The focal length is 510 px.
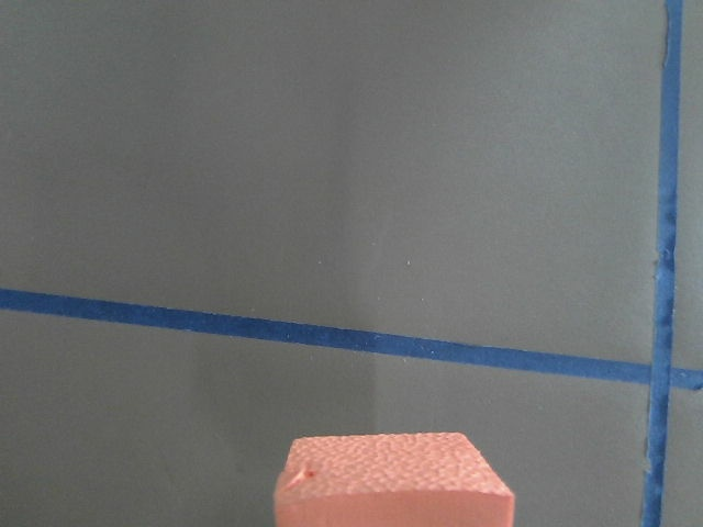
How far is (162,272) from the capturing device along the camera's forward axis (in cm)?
24.5

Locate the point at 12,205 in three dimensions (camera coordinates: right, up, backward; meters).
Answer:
(-0.165, 0.029, -0.247)

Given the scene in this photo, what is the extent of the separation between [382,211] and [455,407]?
10.0cm

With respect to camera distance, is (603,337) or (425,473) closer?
(425,473)

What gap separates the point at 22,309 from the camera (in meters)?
0.242

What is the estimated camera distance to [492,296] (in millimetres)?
247

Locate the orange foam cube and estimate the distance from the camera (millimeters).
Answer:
(390, 483), 124 millimeters

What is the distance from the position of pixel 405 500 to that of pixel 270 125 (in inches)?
7.51

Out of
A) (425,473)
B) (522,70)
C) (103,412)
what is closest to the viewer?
(425,473)

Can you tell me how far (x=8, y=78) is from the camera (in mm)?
254

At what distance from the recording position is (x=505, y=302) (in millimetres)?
247

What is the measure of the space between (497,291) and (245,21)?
0.608 feet

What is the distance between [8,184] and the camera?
0.248 meters

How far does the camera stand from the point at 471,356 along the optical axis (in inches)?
9.61

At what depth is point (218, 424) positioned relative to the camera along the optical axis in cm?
23.9

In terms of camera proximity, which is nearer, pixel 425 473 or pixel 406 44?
pixel 425 473

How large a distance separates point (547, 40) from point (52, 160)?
0.840ft

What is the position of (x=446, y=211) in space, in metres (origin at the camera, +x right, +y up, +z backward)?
(0.047, 0.027, -0.251)
